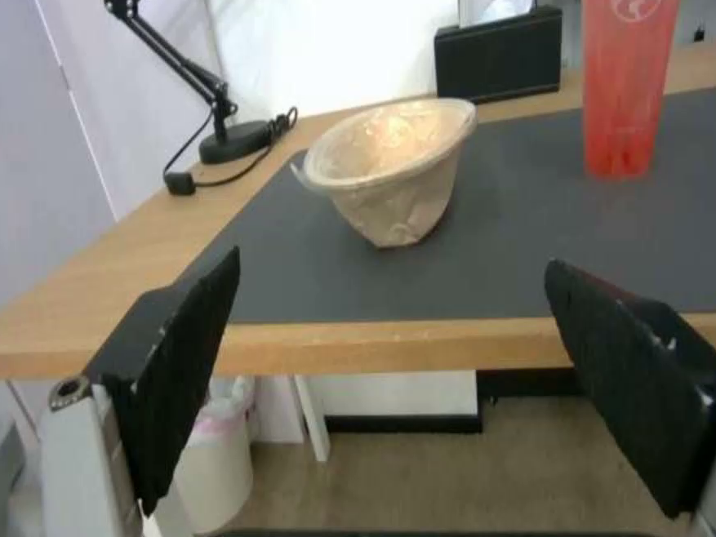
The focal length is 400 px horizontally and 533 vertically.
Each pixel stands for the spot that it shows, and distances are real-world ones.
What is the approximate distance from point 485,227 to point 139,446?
31.7 cm

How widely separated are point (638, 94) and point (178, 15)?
2.885ft

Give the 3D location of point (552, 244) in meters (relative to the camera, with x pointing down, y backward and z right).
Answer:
(-0.014, -0.308, 0.152)

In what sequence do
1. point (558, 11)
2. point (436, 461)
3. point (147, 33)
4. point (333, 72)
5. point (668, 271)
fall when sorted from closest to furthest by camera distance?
point (668, 271), point (558, 11), point (147, 33), point (333, 72), point (436, 461)

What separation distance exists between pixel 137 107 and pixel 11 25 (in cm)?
24.6

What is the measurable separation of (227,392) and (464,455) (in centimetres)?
69.2

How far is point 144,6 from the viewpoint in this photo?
87.5cm

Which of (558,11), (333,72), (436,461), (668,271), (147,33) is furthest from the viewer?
(436,461)

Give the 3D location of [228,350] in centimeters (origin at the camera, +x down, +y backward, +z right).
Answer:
(4.8, -30.8, -10.0)

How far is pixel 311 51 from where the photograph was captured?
34.10 inches

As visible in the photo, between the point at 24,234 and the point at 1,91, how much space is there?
0.22 meters

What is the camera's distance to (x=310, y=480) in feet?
3.90

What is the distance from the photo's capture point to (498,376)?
1.21 metres

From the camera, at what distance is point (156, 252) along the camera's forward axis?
47.4 cm

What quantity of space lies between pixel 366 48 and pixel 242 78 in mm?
296

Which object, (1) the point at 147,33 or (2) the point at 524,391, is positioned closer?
(1) the point at 147,33

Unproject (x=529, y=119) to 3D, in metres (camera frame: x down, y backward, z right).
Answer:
(-0.157, -0.558, 0.242)

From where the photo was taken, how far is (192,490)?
40.59 inches

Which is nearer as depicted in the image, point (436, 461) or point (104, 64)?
point (104, 64)

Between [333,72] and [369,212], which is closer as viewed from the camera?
[369,212]

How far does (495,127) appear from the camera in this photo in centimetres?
55.8

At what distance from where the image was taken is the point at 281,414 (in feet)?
4.16

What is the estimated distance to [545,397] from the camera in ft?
4.02
